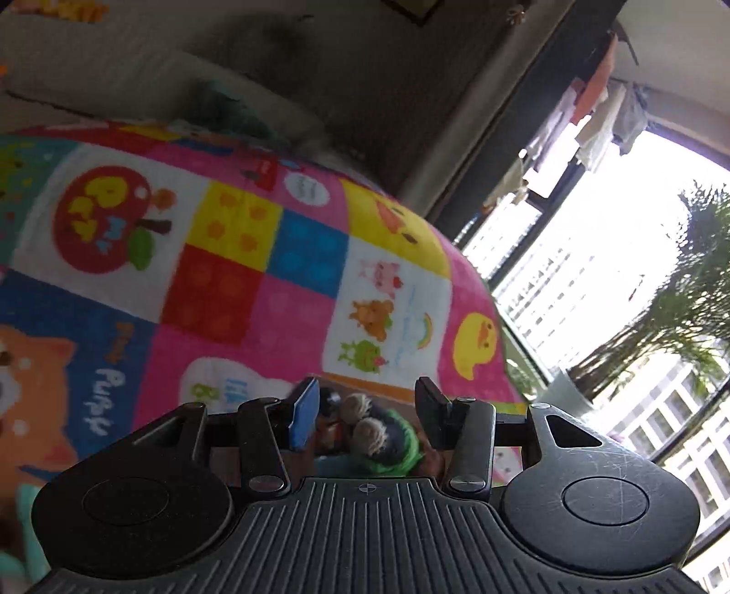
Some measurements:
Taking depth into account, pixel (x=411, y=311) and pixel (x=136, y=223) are 38.3 centimetres apart.
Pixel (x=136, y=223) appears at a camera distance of 30.0 centimetres.
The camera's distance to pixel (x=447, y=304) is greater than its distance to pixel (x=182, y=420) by 46.3 centimetres.
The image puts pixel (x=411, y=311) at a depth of 49.8 centimetres.
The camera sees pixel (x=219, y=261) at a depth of 35.2 centimetres.
